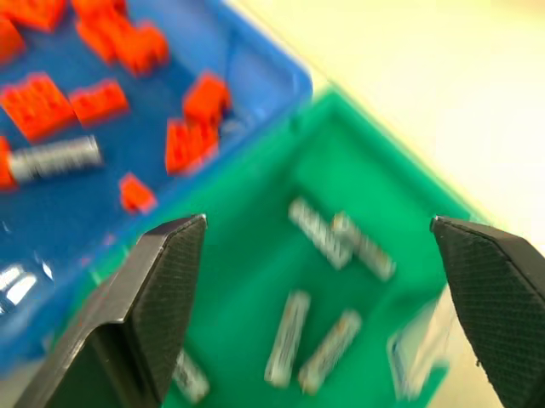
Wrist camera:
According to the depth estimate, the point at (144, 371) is 0.062 metres from the camera.
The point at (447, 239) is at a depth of 0.093 metres.
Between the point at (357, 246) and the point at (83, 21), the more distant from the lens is the point at (83, 21).
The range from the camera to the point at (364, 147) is 0.205 metres.
